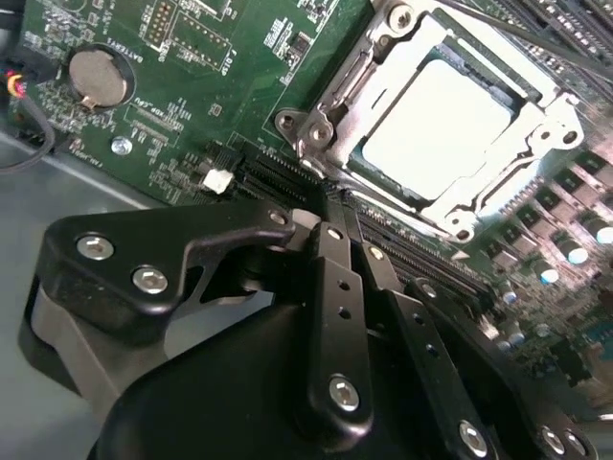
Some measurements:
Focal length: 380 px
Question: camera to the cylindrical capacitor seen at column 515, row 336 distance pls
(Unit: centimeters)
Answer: Approximately 19.8 centimetres.

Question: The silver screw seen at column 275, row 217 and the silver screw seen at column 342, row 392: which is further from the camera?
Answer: The silver screw seen at column 275, row 217.

